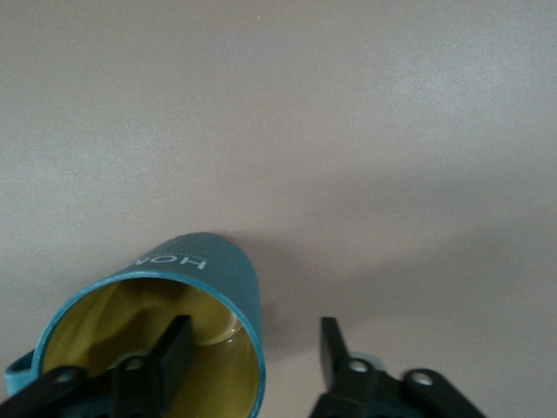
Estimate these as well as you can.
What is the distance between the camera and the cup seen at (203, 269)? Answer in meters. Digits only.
0.137

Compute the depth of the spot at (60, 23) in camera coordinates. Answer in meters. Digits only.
0.193

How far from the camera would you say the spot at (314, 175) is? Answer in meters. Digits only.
0.211

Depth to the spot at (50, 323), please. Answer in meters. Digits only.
0.117

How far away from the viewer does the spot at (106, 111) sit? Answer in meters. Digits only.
0.200

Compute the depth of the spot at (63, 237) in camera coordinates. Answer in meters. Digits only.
0.207

